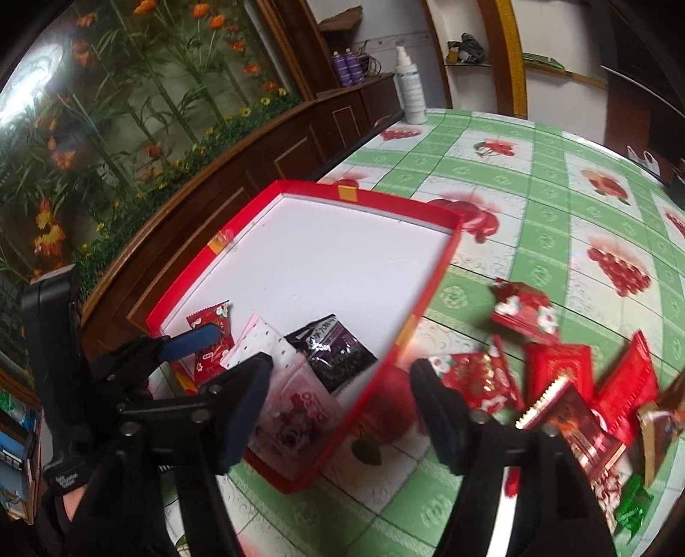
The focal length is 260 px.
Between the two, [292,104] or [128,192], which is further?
[292,104]

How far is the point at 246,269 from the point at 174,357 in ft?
0.464

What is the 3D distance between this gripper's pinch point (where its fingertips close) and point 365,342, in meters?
0.074

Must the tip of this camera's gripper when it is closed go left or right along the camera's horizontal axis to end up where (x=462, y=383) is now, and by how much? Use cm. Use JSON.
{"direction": "right", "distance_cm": 7.9}

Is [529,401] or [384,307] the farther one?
[384,307]

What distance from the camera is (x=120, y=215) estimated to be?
0.656 metres

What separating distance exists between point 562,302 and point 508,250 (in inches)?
2.89

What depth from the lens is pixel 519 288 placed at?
0.152 metres

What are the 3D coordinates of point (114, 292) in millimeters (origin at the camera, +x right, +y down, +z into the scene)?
(-765, -10, 660)

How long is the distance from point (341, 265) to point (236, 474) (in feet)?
0.699

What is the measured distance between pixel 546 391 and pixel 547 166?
33.8 cm

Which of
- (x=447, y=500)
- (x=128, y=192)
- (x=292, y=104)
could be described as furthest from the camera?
(x=292, y=104)

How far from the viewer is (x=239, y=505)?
0.149 m

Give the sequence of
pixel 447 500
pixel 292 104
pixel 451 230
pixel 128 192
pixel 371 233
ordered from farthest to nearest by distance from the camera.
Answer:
pixel 292 104
pixel 128 192
pixel 371 233
pixel 451 230
pixel 447 500

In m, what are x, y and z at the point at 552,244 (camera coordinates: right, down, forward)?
(0.213, -0.050, 0.193)

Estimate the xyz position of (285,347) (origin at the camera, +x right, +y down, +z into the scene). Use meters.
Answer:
(-0.040, 0.040, 0.196)

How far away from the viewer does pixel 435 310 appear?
0.662 ft

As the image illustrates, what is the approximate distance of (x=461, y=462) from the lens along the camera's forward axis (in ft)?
0.197

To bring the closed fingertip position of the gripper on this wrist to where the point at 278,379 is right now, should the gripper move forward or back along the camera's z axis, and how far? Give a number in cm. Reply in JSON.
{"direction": "forward", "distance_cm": 5.6}

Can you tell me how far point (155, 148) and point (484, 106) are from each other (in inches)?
61.06

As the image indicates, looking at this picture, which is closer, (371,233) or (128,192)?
(371,233)

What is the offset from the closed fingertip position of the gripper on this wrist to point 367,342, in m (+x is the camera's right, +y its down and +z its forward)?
(0.022, 0.000, 0.071)

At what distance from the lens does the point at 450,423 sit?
71 mm

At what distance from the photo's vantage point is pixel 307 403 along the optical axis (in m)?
0.163

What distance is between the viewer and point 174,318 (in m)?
0.286

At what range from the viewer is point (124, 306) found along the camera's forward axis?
27.79 inches

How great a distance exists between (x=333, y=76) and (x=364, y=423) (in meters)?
1.550
